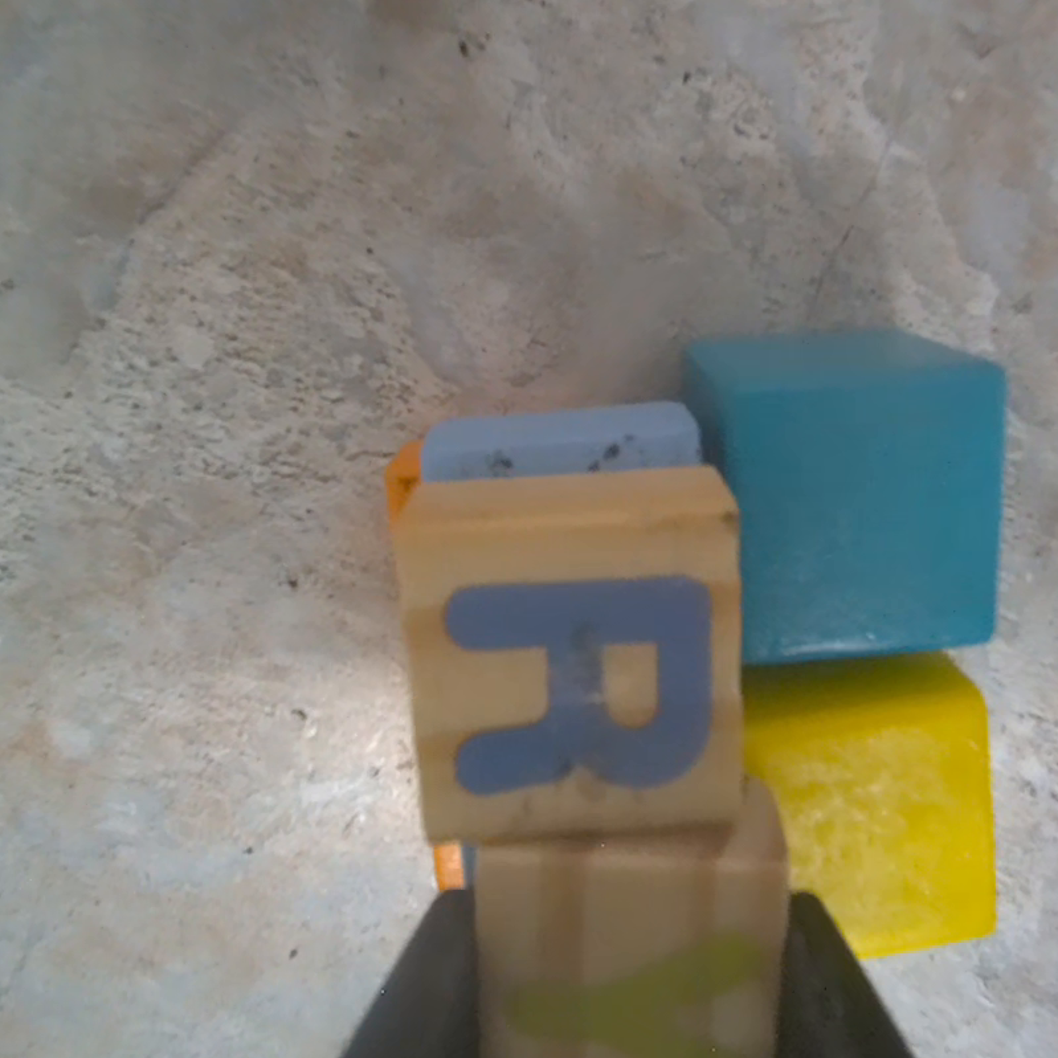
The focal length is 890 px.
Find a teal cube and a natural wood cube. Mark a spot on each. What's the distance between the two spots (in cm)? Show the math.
Teal cube: at (853, 428), depth ≈ 9.1 cm
Natural wood cube: at (632, 936), depth ≈ 8.3 cm
Gap in the image plane ≈ 5.0 cm
Depth gap = 9.1 - 8.3 = 0.8 cm
Distance = √(gap in the image plane² + depth gap²) = √(5.0² + 0.8²) = 5.1 cm
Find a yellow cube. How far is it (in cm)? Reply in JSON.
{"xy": [861, 731], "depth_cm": 9.7}
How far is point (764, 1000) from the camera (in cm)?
8.4
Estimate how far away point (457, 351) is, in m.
0.12
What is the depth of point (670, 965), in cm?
8.4
